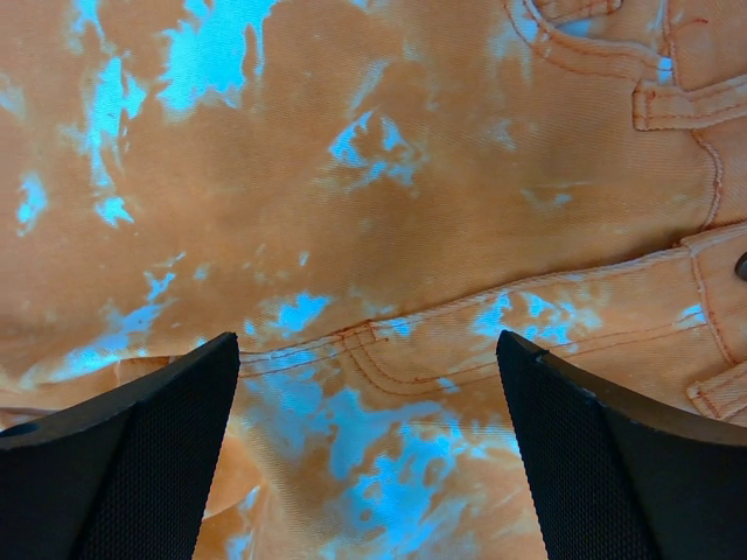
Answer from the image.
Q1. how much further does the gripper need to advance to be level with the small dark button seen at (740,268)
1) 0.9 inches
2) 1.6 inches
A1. 1

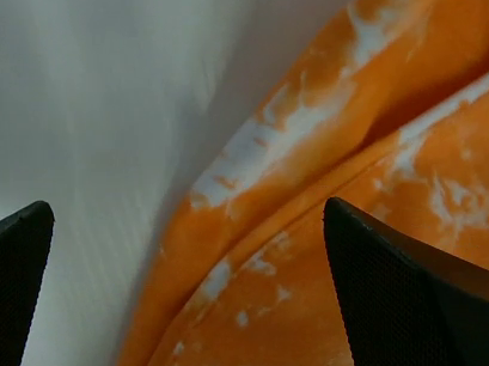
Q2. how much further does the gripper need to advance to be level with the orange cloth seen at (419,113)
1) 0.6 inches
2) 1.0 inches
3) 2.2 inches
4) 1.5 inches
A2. 3

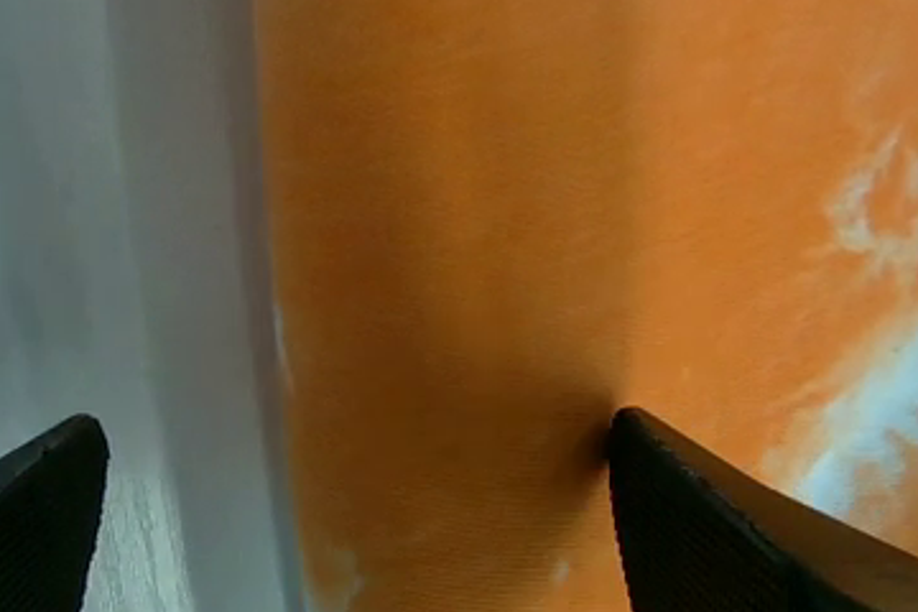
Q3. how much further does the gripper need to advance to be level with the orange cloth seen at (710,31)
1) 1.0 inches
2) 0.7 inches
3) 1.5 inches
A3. 3

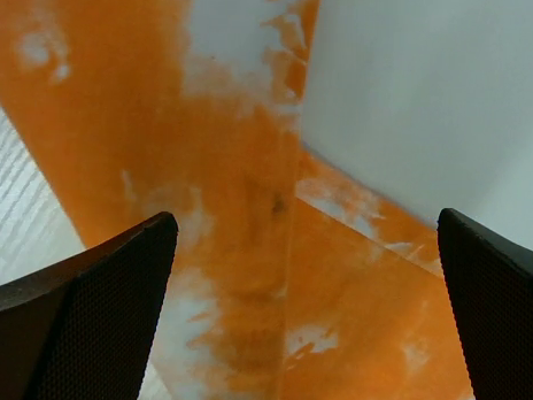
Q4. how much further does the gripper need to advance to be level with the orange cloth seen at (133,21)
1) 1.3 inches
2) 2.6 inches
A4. 2

